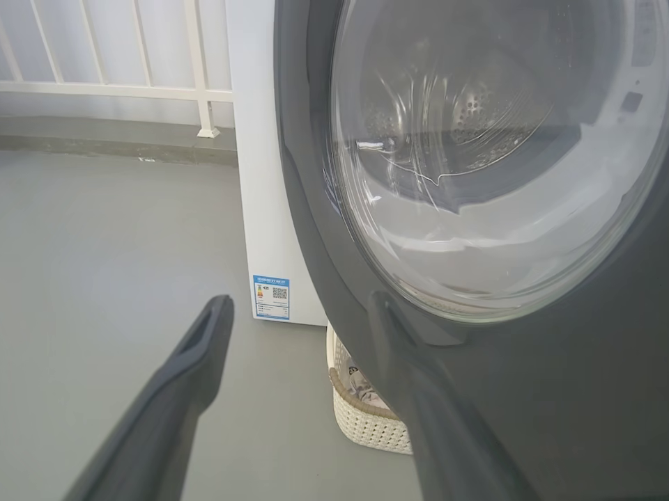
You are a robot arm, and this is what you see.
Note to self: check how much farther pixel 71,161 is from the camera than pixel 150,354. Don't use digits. twenty-four inches
